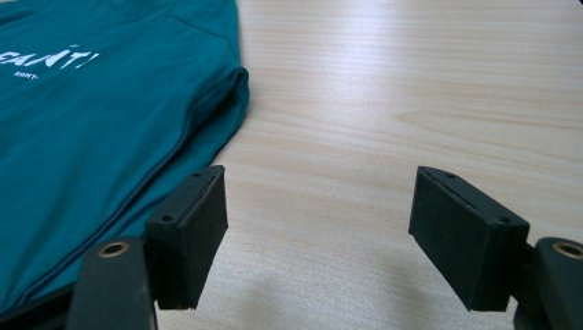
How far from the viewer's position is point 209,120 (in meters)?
0.176

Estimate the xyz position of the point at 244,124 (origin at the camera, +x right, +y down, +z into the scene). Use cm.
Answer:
(-2.8, -2.4, 17.9)

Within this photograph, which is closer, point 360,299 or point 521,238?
point 521,238

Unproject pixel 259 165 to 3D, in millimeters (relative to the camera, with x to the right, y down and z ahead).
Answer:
(-17, 0, 157)

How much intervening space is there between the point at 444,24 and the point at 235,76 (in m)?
0.177

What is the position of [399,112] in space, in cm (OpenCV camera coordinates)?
(6.3, -3.1, 17.3)

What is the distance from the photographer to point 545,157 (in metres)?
0.142

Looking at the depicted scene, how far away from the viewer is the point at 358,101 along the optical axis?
7.22 inches

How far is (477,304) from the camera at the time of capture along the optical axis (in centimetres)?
6.9

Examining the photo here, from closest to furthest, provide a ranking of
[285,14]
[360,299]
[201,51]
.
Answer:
[360,299]
[201,51]
[285,14]

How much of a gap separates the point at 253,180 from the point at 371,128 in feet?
0.234

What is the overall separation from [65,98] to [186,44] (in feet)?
0.313

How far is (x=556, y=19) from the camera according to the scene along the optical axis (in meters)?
0.223

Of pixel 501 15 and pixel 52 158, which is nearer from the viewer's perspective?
pixel 52 158

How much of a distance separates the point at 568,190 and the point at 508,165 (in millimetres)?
24

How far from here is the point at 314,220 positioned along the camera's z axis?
13.2cm

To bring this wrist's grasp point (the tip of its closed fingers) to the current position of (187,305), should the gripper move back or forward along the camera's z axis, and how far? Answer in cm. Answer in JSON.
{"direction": "back", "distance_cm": 4.6}

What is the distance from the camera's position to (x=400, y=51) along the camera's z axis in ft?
0.708

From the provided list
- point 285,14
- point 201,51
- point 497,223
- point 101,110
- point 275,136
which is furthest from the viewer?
point 285,14

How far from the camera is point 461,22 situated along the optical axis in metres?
0.235

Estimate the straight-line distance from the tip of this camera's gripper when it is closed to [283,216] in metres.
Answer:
0.031

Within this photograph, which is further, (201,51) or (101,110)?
(201,51)

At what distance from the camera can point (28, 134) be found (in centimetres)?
18.8

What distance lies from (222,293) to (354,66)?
0.167 meters

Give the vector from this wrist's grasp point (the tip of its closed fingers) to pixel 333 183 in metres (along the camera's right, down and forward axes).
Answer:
(0.012, 0.002, 0.032)

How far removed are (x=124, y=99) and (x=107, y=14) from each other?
179 mm

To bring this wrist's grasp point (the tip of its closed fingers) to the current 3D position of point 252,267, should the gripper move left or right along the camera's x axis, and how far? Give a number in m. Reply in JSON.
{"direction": "left", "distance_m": 0.025}
